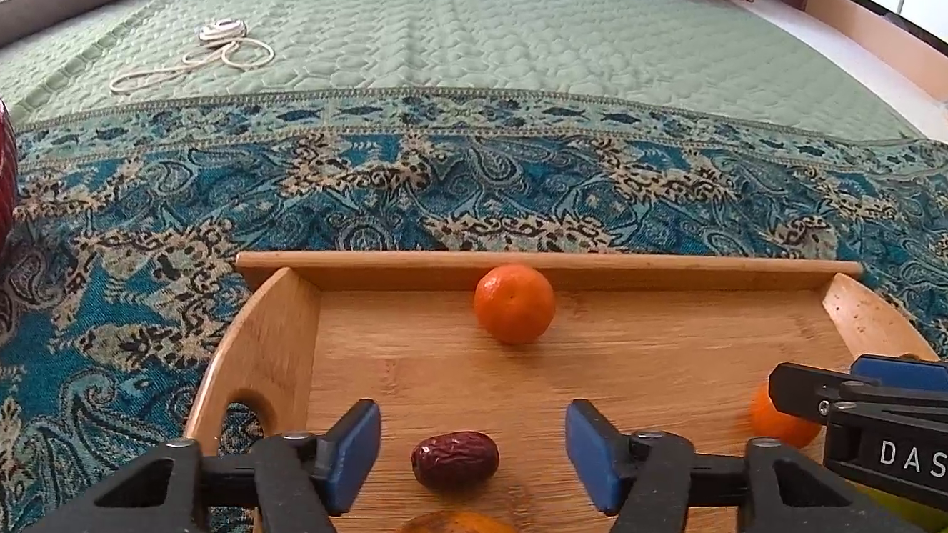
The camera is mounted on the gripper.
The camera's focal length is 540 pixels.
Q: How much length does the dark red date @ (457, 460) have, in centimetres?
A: 3.1 centimeters
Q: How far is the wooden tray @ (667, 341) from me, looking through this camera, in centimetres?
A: 25.2 centimeters
